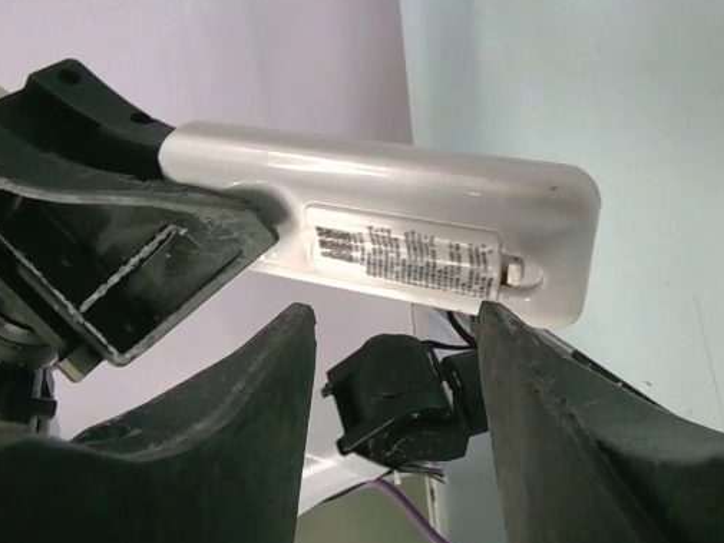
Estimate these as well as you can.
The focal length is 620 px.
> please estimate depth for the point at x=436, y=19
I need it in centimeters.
53.8 cm.
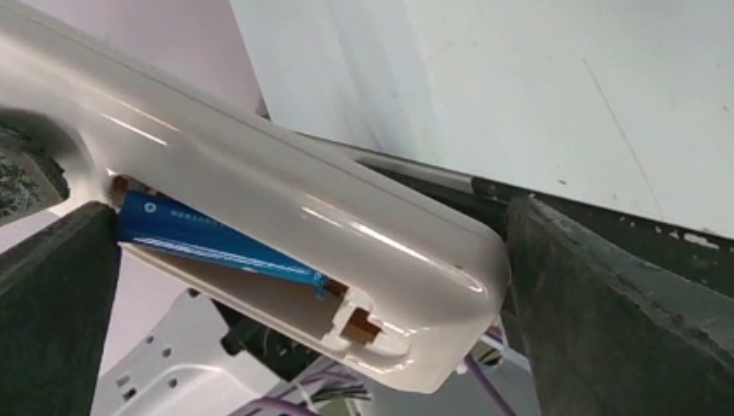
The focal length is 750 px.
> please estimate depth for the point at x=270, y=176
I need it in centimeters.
13.6 cm.
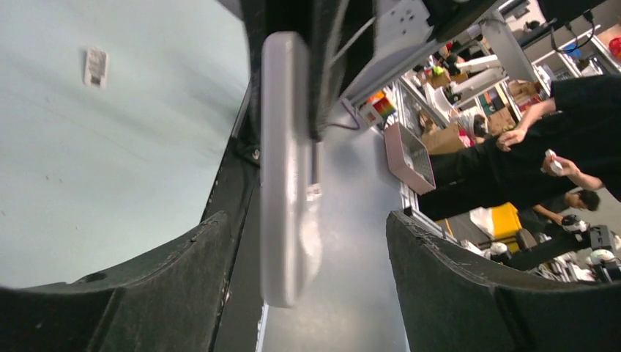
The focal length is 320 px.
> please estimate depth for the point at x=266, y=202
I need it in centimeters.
14.2 cm.
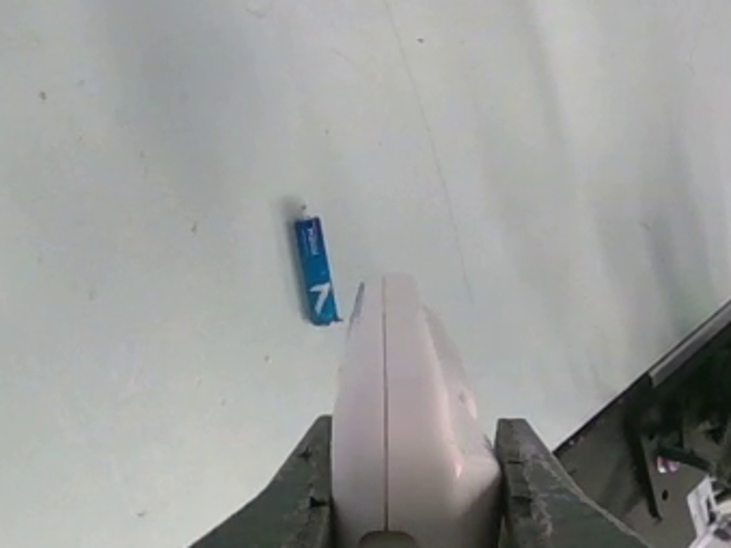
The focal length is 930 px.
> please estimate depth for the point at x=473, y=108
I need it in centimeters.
43.2 cm.
